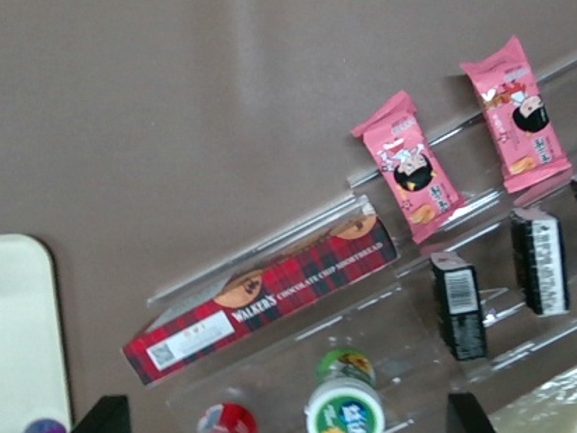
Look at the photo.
How far does the camera sit from pixel (x=419, y=257)? (in centimetres) A rough figure will do. Digits only.
Answer:
51
How far does the camera sit from pixel (x=140, y=207)? (in centimetres) A rough figure will do. Digits only.
Answer:
55
How far does the camera sit from pixel (x=486, y=408)? (in centimetres) A rough figure will do. Digits only.
Answer:
53
How far does the camera sit from pixel (x=111, y=169)? (in centimetres) A rough figure will do. Digits only.
Answer:
55
How far does the camera sit from pixel (x=23, y=292)? (in centimetres) A rough figure will do. Digits only.
Answer:
57
How far does the camera sit from pixel (x=97, y=187)? (in centimetres) A rough figure will do. Digits only.
Answer:
55
